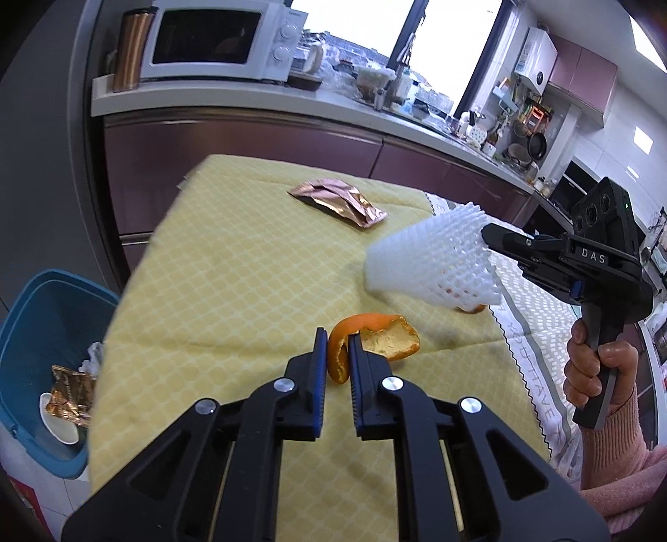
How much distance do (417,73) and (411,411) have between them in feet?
5.65

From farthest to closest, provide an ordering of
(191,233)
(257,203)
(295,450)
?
(257,203) > (191,233) > (295,450)

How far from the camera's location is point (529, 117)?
140.9 cm

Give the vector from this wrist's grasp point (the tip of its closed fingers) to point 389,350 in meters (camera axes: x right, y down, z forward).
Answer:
(0.030, 0.009, 0.005)

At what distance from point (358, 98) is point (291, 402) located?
1165mm

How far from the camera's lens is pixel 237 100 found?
1.382 ft

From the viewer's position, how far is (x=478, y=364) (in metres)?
0.20

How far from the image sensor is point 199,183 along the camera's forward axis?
258 millimetres

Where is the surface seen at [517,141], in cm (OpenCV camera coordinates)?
(157.9, -111.2, 160.3)

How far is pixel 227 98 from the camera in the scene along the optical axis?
0.41 metres

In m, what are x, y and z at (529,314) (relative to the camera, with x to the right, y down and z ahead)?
(0.281, 0.064, 0.291)

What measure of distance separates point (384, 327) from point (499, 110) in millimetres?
2120

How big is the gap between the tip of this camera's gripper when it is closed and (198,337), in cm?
8.7

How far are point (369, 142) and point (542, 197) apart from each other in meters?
1.52

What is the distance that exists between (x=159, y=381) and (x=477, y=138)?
6.390 ft

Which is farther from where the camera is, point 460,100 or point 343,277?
point 460,100

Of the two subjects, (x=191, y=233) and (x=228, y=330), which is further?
(x=191, y=233)

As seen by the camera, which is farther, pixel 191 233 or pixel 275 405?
pixel 191 233

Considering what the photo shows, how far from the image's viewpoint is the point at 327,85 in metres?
0.83

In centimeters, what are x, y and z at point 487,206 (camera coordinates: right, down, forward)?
(80.5, -33.9, 117.0)

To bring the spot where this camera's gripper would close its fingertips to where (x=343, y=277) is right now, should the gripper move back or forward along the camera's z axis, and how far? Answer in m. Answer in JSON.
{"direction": "forward", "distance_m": 0.095}

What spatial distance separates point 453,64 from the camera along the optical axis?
1.16 m

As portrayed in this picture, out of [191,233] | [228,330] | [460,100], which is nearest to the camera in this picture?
[228,330]

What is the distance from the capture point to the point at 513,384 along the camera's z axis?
192 mm

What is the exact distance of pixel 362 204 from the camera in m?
0.32

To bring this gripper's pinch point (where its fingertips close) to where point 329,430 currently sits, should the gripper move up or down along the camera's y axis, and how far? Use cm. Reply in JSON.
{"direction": "down", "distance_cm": 5.8}

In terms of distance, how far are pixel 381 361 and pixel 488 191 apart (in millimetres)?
1302
